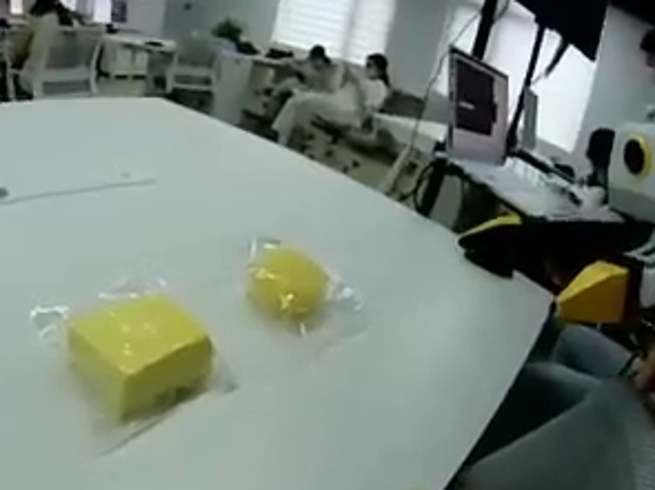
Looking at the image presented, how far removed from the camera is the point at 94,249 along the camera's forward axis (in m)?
0.457

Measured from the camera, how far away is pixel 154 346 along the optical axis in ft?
0.981

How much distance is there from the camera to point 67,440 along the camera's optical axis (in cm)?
24.6

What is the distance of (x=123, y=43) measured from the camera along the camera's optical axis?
3.462 metres

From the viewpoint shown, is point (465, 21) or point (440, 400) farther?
point (465, 21)

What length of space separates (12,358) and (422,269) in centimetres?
55.0

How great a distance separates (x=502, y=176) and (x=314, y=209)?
566 mm

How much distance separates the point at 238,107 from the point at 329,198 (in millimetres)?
3926

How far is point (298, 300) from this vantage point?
1.478ft

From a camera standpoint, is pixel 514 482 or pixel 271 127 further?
pixel 271 127

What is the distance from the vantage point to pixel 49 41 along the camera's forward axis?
234.2 cm

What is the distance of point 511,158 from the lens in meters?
1.809

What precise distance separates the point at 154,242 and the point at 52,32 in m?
2.687

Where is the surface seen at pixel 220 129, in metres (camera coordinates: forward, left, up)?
(1.101, 0.248, 0.283)

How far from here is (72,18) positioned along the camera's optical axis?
8.399 feet

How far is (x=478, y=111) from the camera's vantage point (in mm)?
1053

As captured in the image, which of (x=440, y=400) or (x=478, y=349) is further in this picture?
(x=478, y=349)

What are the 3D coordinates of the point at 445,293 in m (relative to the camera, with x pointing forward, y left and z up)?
(0.637, -0.165, -0.063)

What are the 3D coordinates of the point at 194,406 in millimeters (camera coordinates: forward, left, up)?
(315, 93, -117)

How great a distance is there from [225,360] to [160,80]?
4206 mm

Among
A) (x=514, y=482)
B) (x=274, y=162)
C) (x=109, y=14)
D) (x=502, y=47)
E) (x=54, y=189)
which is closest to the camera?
(x=514, y=482)

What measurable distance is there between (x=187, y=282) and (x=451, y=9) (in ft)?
16.635

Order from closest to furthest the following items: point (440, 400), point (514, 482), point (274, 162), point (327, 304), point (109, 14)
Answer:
point (514, 482) < point (440, 400) < point (327, 304) < point (274, 162) < point (109, 14)
